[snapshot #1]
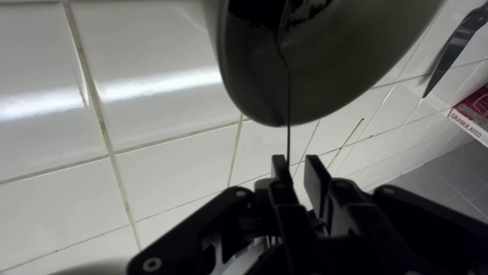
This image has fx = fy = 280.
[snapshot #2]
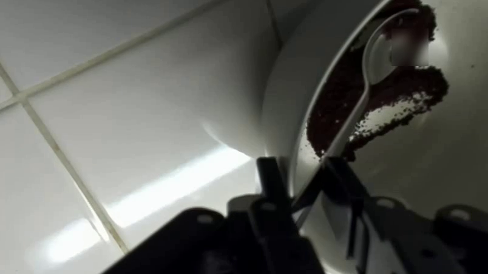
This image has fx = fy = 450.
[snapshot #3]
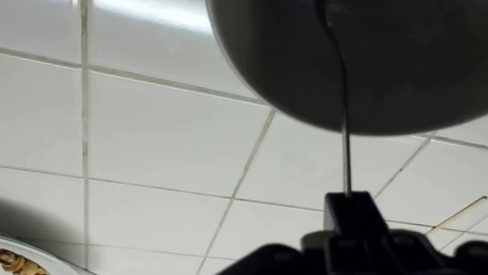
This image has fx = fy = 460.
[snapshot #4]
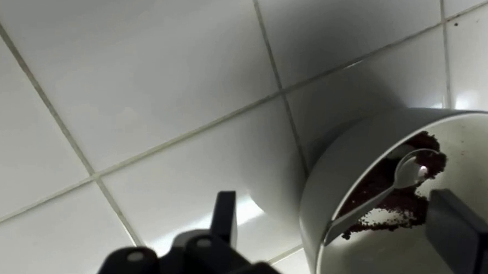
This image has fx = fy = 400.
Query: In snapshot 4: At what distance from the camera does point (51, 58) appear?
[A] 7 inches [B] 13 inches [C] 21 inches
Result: [A] 7 inches
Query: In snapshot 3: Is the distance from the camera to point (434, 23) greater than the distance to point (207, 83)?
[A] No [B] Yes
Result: [A] No
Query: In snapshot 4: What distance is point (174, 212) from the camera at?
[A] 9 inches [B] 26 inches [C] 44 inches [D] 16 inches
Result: [A] 9 inches
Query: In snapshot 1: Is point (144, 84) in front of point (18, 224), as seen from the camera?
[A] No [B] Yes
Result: [B] Yes
